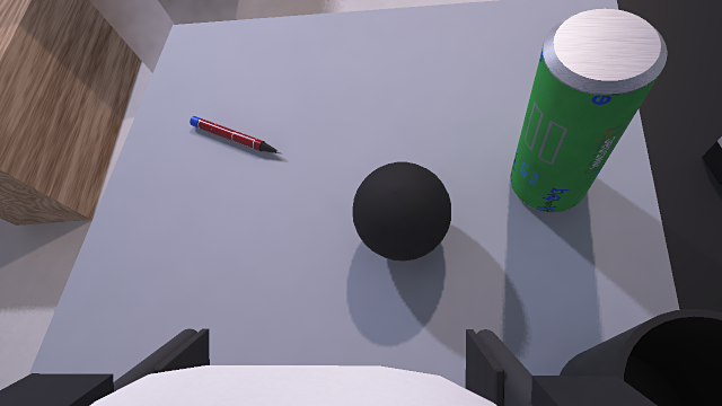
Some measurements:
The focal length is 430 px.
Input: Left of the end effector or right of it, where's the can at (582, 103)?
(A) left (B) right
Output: B
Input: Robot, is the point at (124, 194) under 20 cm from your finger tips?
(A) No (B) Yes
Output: A
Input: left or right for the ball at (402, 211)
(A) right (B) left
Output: A
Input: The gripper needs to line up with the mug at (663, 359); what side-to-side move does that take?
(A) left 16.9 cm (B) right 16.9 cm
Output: B
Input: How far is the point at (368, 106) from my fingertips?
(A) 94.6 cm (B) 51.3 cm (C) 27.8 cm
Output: C
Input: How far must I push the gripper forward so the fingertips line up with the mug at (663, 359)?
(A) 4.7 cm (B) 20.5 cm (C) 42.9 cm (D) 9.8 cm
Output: D
